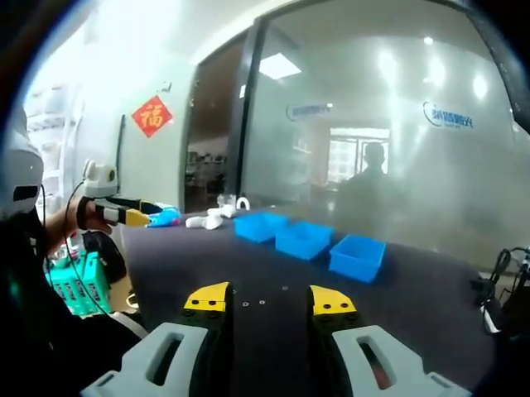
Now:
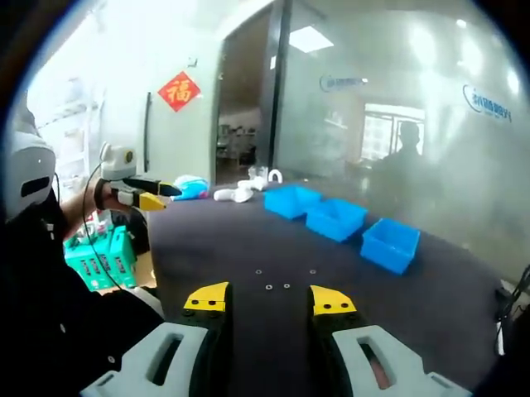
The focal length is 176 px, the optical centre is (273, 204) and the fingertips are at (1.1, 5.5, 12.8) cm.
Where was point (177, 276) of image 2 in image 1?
[159, 296]
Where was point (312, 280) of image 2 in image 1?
[287, 294]
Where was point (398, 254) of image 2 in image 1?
[366, 265]
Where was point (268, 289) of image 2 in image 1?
[245, 306]
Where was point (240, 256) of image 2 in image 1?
[215, 278]
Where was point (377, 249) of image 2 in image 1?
[345, 263]
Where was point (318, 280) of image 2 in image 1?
[294, 293]
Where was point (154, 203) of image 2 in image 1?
[141, 218]
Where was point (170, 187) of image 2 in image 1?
[151, 205]
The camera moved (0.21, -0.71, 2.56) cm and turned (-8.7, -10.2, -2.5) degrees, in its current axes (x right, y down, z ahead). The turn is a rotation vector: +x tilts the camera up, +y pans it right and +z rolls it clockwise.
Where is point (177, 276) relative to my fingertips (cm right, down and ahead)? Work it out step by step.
Match in image 1: (159, 296)
Lens distortion: too large to triangulate
Depth ~ 24.1 cm
Right of the camera ~ -15.9 cm
Down from the camera ~ 12.0 cm
From the fingertips = (right, down, depth) - fingertips = (-15.9, 12.0, 24.1) - (1.1, 5.5, 12.8) = (-17.0, 6.5, 11.3) cm
Would the fingertips close on that exact spot? no
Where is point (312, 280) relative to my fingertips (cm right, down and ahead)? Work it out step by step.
Match in image 1: (287, 294)
Lens distortion: too large to triangulate
Depth ~ 26.9 cm
Right of the camera ~ 6.4 cm
Down from the camera ~ 12.8 cm
From the fingertips = (right, down, depth) - fingertips = (6.4, 12.8, 26.9) - (1.1, 5.5, 12.8) = (5.3, 7.3, 14.1) cm
Would the fingertips close on that exact spot? no
